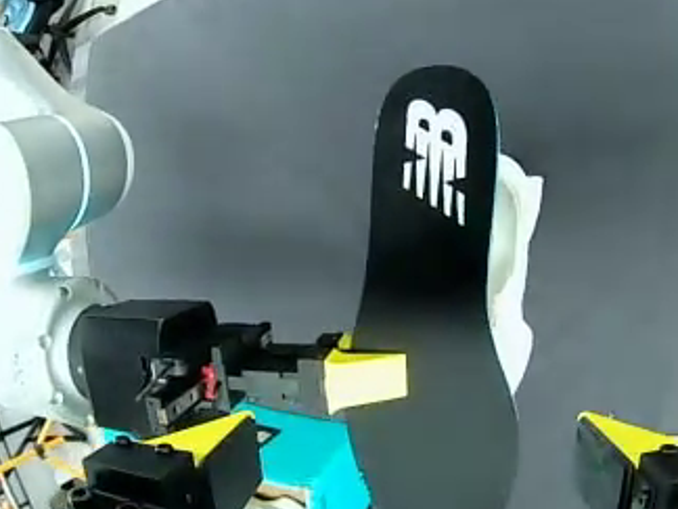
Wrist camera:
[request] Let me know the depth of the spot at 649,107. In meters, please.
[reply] Looks like 0.361m.
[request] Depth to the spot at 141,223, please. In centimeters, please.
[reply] Roughly 70.6cm.
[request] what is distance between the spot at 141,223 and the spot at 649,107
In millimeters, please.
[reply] It comes to 753mm.
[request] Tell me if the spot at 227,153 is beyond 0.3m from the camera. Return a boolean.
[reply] true
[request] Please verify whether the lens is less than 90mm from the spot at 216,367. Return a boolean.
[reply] false
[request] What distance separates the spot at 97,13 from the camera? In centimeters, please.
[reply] Somewhere near 189.7cm.
